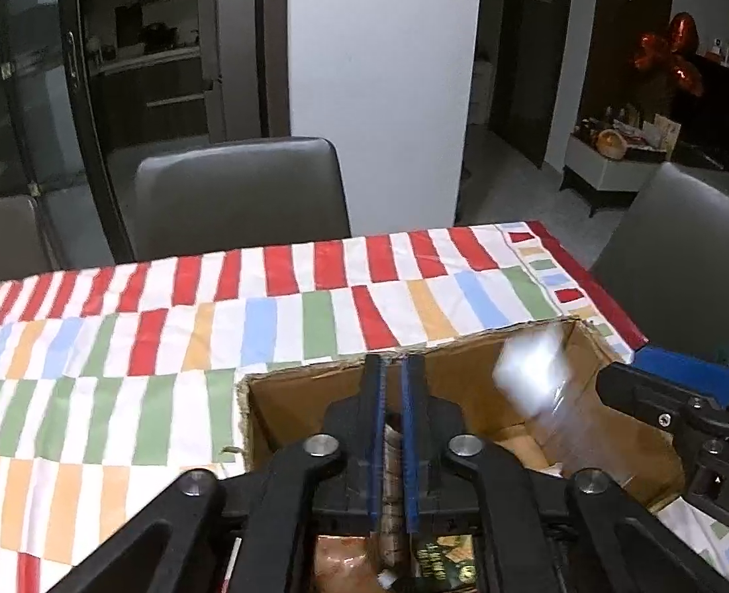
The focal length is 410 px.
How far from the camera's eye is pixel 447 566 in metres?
0.242

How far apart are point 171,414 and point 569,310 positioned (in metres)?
0.484

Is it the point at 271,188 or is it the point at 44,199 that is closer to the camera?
the point at 271,188

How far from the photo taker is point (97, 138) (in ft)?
3.793

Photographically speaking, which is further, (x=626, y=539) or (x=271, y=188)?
(x=271, y=188)

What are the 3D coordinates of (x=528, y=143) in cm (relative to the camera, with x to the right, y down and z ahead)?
(123.4, -114.5, 274.2)

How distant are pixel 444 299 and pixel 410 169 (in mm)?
982

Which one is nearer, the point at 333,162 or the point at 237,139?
the point at 333,162

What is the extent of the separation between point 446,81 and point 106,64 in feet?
9.605

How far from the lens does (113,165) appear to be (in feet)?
8.740

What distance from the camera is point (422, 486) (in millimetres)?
75

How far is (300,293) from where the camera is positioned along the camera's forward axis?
511 mm

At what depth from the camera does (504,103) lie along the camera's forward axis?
116.92 inches

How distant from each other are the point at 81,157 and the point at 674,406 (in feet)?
5.669

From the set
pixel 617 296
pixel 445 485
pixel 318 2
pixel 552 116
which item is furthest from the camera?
pixel 552 116

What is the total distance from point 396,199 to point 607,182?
1390 millimetres

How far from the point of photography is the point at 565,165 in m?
2.289

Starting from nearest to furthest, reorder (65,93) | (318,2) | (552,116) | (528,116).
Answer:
(318,2)
(65,93)
(552,116)
(528,116)

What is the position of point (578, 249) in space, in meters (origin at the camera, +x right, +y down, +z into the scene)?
(1.097, -0.228, 1.882)

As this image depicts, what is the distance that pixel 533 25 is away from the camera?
2313 mm

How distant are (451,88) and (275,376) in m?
1.255

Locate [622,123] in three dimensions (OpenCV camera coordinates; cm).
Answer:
(154.8, -102.0, 192.9)

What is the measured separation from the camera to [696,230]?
0.573 metres
